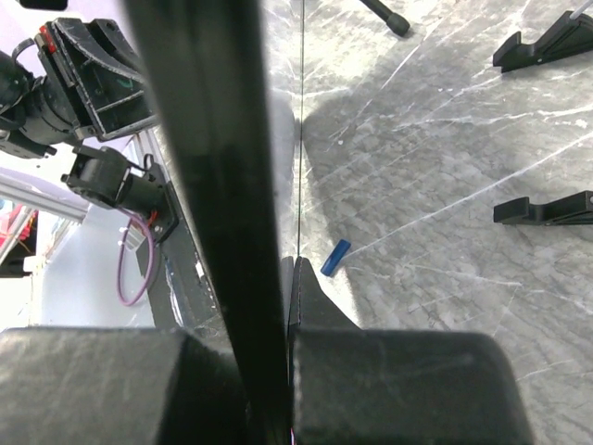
(1) between the spot at pixel (145, 98) and the spot at pixel (147, 177) which is further from camera
Solution: spot at pixel (147, 177)
(2) What distance separates the spot at pixel (376, 129) from the camera, in cm? Leave out the unit.
Solution: 40.4
(3) what depth is the spot at pixel (300, 247) at
I need it in cm. Leave out the unit.
Solution: 41.4
(4) Camera-to-spot at pixel (446, 237) range, in cm? Leave out the unit.
Solution: 31.2
